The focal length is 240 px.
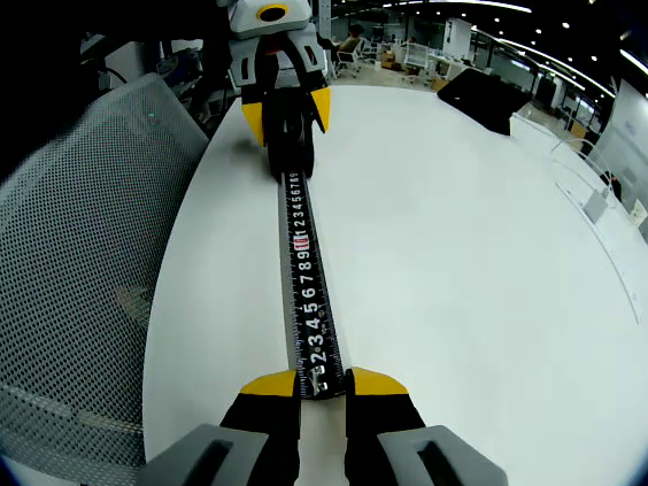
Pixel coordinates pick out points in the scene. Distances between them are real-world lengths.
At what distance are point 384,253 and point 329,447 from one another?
136mm

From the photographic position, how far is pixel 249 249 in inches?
7.12

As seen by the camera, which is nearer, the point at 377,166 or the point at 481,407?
the point at 481,407

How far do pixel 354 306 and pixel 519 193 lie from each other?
0.27 m

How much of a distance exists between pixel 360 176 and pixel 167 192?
223mm

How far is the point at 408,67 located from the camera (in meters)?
3.50

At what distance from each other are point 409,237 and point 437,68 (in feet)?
15.41

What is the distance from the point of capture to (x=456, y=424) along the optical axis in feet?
0.32

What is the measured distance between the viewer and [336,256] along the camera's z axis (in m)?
0.18

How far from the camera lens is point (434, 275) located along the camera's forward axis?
0.16 metres

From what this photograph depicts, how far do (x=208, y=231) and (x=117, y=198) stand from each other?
0.356 ft

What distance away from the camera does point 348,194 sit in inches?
8.59

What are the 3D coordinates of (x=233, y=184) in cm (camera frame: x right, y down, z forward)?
(-9.2, -6.0, 23.3)

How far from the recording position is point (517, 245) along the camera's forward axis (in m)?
0.18

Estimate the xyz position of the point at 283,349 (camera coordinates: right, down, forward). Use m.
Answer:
(-0.024, 0.063, 0.134)

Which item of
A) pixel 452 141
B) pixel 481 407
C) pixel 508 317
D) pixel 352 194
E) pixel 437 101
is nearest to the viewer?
pixel 481 407

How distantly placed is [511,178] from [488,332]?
0.24 metres

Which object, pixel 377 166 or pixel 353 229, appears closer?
pixel 353 229

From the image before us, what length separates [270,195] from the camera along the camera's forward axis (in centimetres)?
22.0

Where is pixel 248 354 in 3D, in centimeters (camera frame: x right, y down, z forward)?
(-4.6, 6.7, 13.1)

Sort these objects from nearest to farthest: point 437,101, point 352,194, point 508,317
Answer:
1. point 508,317
2. point 352,194
3. point 437,101

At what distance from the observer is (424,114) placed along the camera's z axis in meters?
0.36
